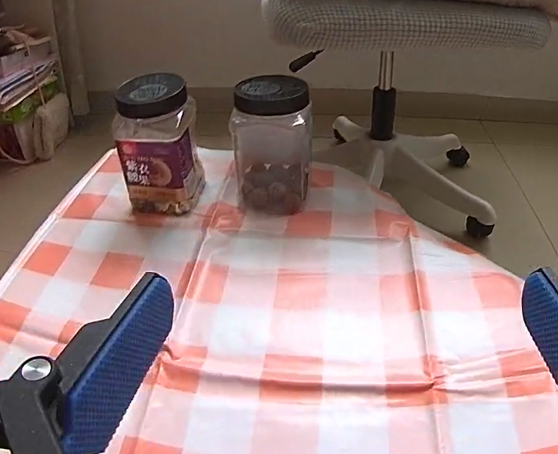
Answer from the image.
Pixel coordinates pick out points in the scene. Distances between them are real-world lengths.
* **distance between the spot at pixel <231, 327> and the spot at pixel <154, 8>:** 117 cm
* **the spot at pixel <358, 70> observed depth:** 132 cm
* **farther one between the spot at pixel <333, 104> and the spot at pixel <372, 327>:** the spot at pixel <333, 104>
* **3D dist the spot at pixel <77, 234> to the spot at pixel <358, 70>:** 107 cm
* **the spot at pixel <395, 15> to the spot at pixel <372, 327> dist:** 40 cm
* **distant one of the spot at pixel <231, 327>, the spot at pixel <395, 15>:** the spot at pixel <395, 15>
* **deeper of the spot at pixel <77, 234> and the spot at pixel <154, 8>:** the spot at pixel <154, 8>
